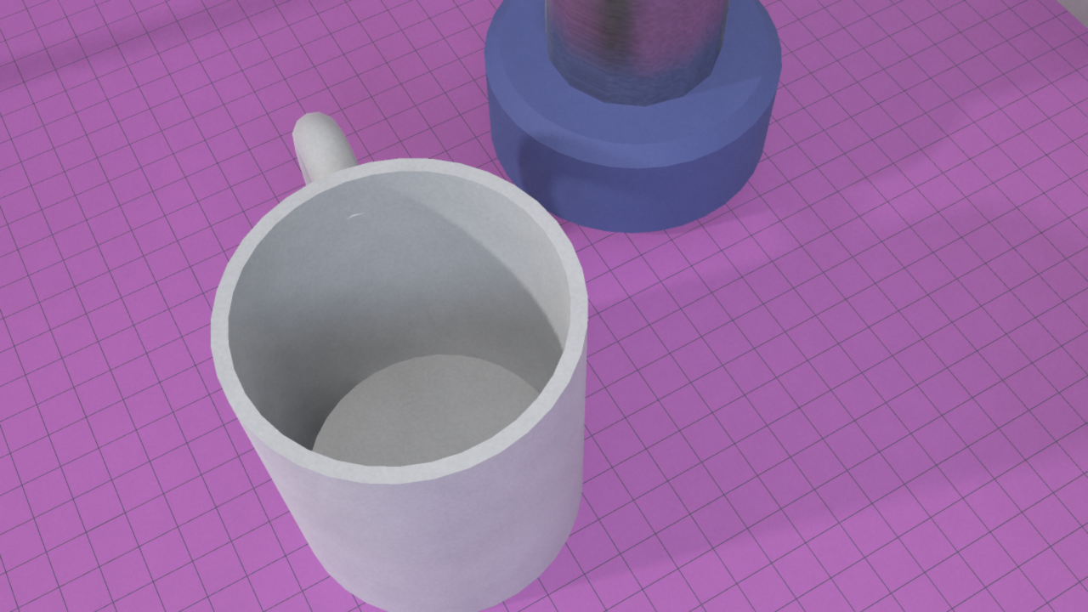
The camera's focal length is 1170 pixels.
> which one is more distant the spot at pixel [790, 71] or the mug located at [410, 371]
spot at pixel [790, 71]
> depth from camera for the spot at pixel [223, 521]
Measure in inches. Number only.
10.5
> If you measured straight from the spot at pixel [134, 360] to the mug located at [410, 371] with a ruler, what would you get? Measure in inches. Number only.
2.7
> Distance of the spot at pixel [223, 521] relative to the spot at pixel [790, 71]? Measure in inches. Number only.
7.7
> What is the distance between the camera and the spot at pixel [707, 63]? Measure in inches. Number only.
11.0
